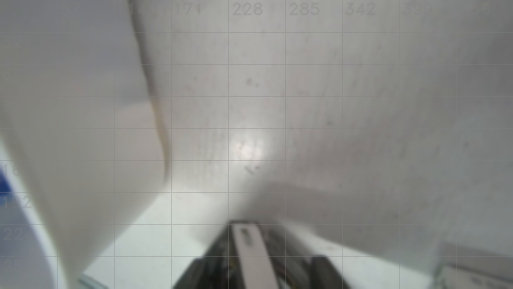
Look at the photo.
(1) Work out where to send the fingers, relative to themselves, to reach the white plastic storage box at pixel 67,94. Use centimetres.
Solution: 5.8 to the left / 7.1 up / 0.2 forward
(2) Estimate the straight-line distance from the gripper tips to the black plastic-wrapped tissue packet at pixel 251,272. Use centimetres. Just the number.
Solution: 2.2
